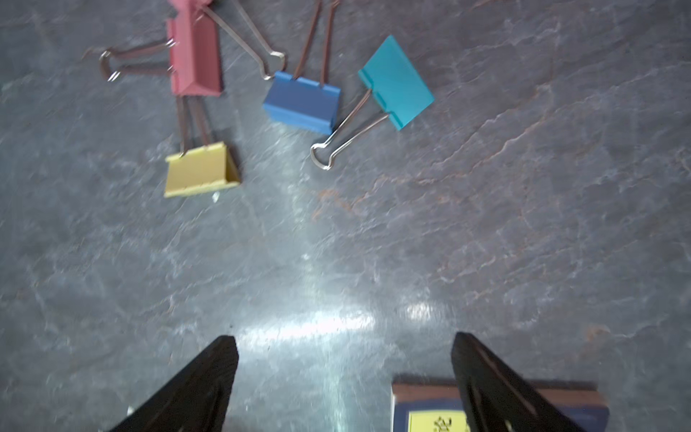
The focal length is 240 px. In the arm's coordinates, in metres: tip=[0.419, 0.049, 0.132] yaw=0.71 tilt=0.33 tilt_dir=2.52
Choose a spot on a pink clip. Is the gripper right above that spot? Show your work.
Pink clip: at (193, 32)
Going straight down, the gripper lands at: (353, 253)
Offset right in the picture ≈ -0.114 m
Offset up in the picture ≈ 0.156 m
Picture right, in the arm's axes = (cos(yaw), sin(yaw)) = (cos(0.71), sin(0.71)) = (0.758, 0.652)
Picture up, in the arm's axes = (-sin(yaw), cos(yaw)) = (-0.652, 0.758)
Move = offset right * picture right + offset up * picture up = -0.114 * (0.758, 0.652) + 0.156 * (-0.652, 0.758) = (-0.188, 0.044) m
New position = tip + move = (0.419, 0.049) + (-0.188, 0.044) = (0.231, 0.093) m
Length of the move = sqrt((-0.188)^2 + 0.044^2) = 0.193 m
Lined up (within 0.02 m)? 0.193 >= 0.02, so no
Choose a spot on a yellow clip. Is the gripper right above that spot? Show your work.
Yellow clip: at (202, 170)
Going straight down, the gripper lands at: (353, 253)
Offset right in the picture ≈ -0.118 m
Offset up in the picture ≈ 0.066 m
Picture right, in the arm's axes = (cos(yaw), sin(yaw)) = (cos(0.71), sin(0.71)) = (0.758, 0.652)
Picture up, in the arm's axes = (-sin(yaw), cos(yaw)) = (-0.652, 0.758)
Move = offset right * picture right + offset up * picture up = -0.118 * (0.758, 0.652) + 0.066 * (-0.652, 0.758) = (-0.132, -0.027) m
New position = tip + move = (0.419, 0.049) + (-0.132, -0.027) = (0.287, 0.022) m
Length of the move = sqrt((-0.132)^2 + (-0.027)^2) = 0.135 m
Lined up (within 0.02 m)? 0.135 >= 0.02, so no
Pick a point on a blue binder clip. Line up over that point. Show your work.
Blue binder clip: at (392, 80)
Going straight down, the gripper lands at: (353, 253)
Offset right in the picture ≈ 0.027 m
Offset up in the picture ≈ 0.125 m
Picture right, in the arm's axes = (cos(yaw), sin(yaw)) = (cos(0.71), sin(0.71)) = (0.758, 0.652)
Picture up, in the arm's axes = (-sin(yaw), cos(yaw)) = (-0.652, 0.758)
Move = offset right * picture right + offset up * picture up = 0.027 * (0.758, 0.652) + 0.125 * (-0.652, 0.758) = (-0.061, 0.112) m
New position = tip + move = (0.419, 0.049) + (-0.061, 0.112) = (0.358, 0.161) m
Length of the move = sqrt((-0.061)^2 + 0.112^2) = 0.128 m
Lined up to begin with (within 0.02 m)? 0.128 >= 0.02, so no
